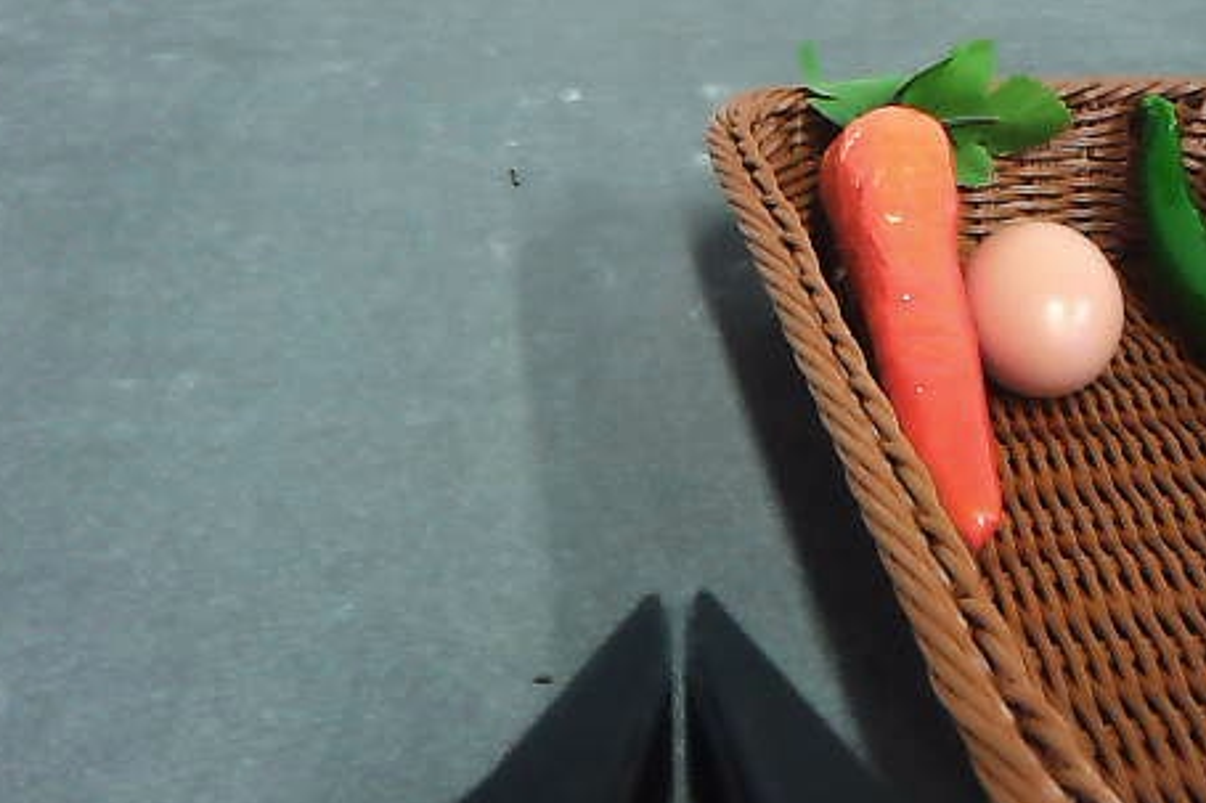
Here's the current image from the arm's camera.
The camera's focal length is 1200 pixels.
Keeping the carrot where it is, which way must the basket located at (1194,576) be moved to reach it, right or left? left
Does the pale egg come in narrower than 0.7 inches? no
Toward the carrot, does the basket located at (1194,576) need to move up or down in the image? up
Using the pale egg as the anchor, which vertical direction in the image is the basket located at (1194,576)? Answer up or down. down
